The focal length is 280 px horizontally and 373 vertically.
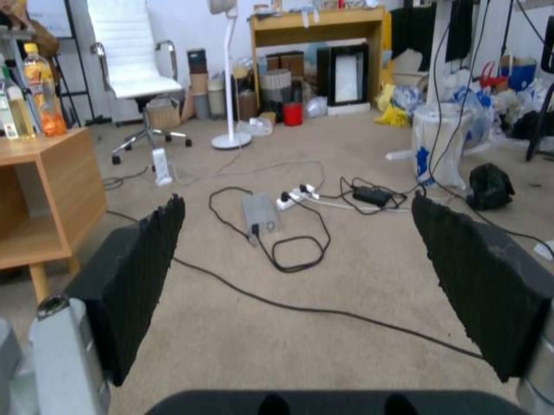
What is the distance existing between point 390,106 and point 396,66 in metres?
1.403

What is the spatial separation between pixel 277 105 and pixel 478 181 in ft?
6.519

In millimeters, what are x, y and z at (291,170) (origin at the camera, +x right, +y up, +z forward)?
(83, 168, 1708)

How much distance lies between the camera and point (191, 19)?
11.227ft

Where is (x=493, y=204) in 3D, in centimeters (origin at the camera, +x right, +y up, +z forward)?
(89.6, 0.9, 116.7)

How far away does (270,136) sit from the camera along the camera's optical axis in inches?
94.45

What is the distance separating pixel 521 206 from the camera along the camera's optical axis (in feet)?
3.919

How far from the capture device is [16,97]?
0.887 m

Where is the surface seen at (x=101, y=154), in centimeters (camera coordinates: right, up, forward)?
(-145.7, 33.3, 231.5)

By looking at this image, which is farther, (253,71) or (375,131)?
(253,71)

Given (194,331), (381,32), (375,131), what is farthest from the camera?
(381,32)

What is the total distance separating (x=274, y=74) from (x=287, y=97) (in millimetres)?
218

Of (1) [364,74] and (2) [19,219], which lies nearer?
(2) [19,219]

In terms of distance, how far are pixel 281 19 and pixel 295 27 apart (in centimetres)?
23.8

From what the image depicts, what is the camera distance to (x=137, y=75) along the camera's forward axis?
7.319 feet

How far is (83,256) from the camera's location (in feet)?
3.768

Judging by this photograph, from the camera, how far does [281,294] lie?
87.5 cm

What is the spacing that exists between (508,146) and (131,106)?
3617 millimetres

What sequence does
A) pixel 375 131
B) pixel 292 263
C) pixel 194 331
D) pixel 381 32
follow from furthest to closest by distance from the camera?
1. pixel 381 32
2. pixel 375 131
3. pixel 292 263
4. pixel 194 331

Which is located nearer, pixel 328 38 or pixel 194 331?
pixel 194 331

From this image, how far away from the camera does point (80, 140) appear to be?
93.6 centimetres

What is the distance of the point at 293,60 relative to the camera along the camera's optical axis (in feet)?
11.085

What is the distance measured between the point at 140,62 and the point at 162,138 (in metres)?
0.500
